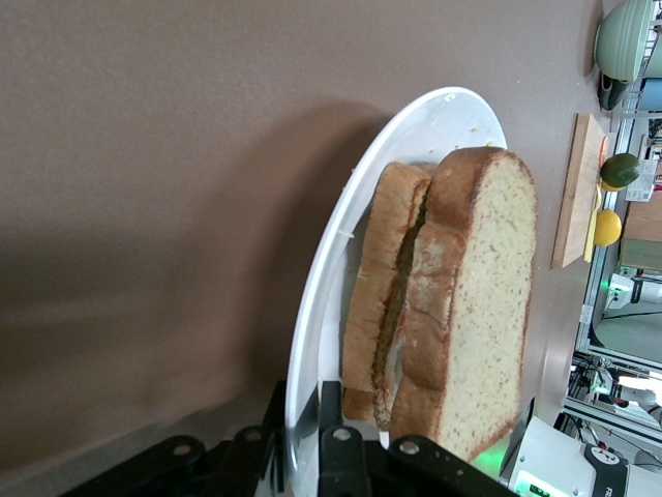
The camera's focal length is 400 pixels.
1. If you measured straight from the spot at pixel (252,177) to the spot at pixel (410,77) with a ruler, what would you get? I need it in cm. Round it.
11 centimeters
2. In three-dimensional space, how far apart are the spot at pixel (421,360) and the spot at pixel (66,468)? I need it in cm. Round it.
11 centimeters
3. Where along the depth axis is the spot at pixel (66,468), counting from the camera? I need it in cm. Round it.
10 centimeters
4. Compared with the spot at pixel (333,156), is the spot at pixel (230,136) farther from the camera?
No
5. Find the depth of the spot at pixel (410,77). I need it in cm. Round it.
20 centimeters
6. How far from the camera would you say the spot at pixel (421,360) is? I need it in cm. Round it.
14 centimeters
